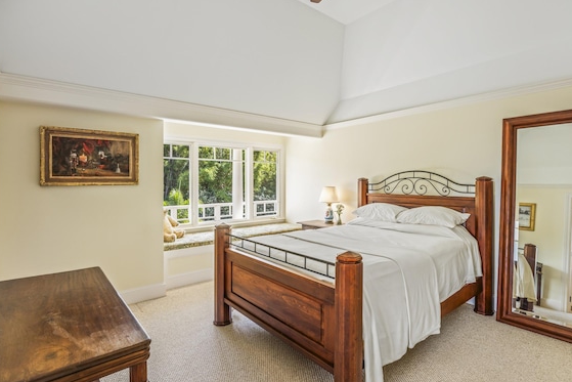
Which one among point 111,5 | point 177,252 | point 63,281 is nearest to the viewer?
point 63,281

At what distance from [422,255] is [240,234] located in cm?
309

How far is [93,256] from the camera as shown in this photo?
3462 mm

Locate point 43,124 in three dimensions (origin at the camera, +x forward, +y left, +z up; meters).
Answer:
(3.14, 2.39, 0.66)

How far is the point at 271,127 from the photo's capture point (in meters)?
4.72

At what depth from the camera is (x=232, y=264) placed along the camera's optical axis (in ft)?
9.83

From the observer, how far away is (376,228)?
360 cm

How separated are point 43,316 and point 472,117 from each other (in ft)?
13.2

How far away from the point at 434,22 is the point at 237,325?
12.1ft

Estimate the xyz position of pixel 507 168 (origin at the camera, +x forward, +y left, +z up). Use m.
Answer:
(2.99, -2.21, 0.23)

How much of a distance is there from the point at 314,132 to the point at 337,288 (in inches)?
149

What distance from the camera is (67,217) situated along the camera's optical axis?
3299 millimetres

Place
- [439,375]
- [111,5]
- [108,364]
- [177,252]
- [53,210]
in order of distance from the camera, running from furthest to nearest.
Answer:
1. [177,252]
2. [53,210]
3. [111,5]
4. [439,375]
5. [108,364]

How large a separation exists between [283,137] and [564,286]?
4680 mm

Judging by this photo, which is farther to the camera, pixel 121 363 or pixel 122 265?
pixel 122 265

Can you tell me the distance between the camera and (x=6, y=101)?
298 centimetres

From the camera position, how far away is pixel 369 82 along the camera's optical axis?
4236 millimetres

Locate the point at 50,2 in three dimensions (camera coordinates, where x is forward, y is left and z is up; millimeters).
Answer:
(2490, 1868, 1501)

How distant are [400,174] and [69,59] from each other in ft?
12.9

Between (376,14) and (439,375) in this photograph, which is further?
(376,14)

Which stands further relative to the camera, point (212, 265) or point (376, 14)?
point (212, 265)

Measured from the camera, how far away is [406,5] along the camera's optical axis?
315 cm

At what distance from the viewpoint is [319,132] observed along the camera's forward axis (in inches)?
210
